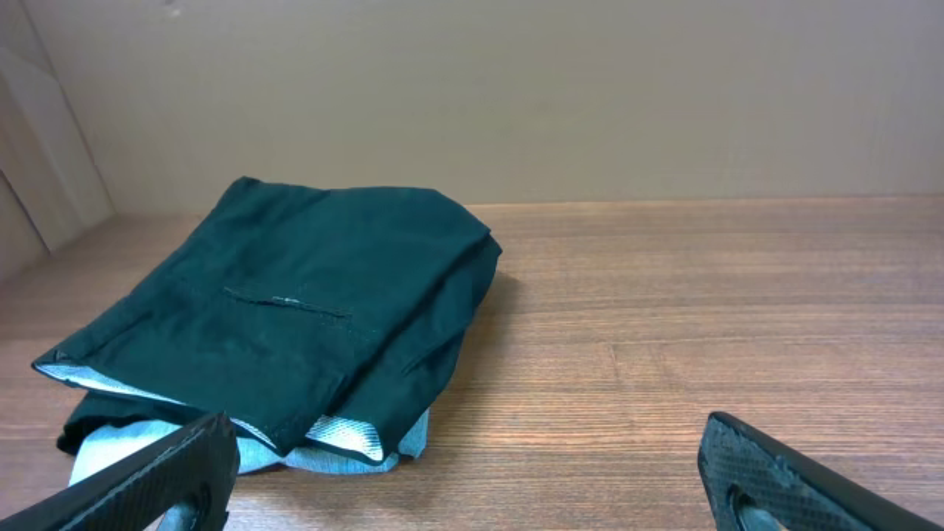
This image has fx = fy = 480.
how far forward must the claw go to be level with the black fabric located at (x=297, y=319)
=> 19.3 centimeters
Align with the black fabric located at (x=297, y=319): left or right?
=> left
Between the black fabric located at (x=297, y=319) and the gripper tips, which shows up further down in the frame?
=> the gripper tips
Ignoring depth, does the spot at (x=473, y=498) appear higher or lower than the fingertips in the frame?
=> lower
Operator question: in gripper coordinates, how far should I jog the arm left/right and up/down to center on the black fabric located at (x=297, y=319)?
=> left: 11.4 centimeters, then down: 9.5 centimeters
